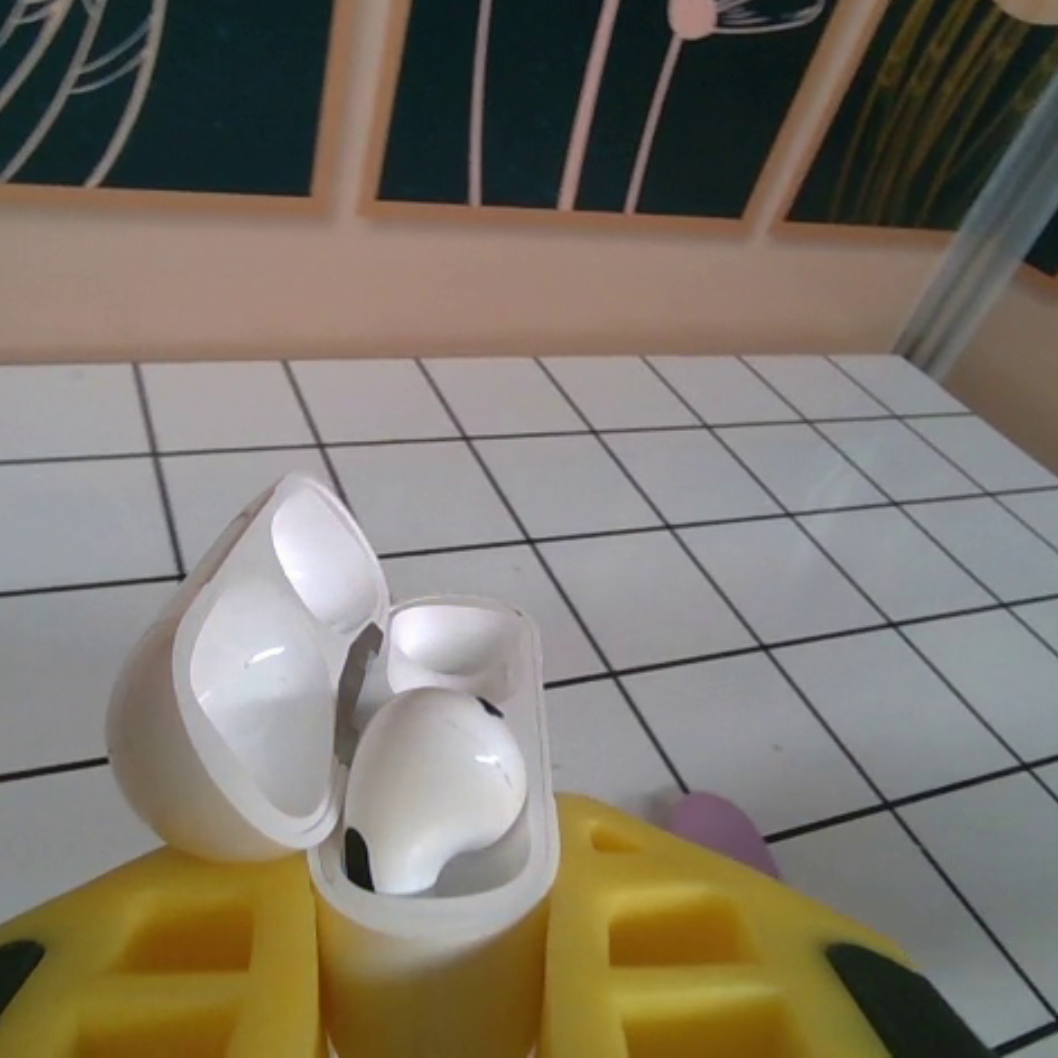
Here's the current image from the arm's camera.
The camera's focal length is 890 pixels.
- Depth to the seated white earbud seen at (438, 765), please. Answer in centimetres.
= 7.1
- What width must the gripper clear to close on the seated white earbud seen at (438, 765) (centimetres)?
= 1.5
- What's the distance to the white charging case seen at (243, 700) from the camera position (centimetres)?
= 7.6
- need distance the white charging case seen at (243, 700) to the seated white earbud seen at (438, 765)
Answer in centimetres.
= 1.8
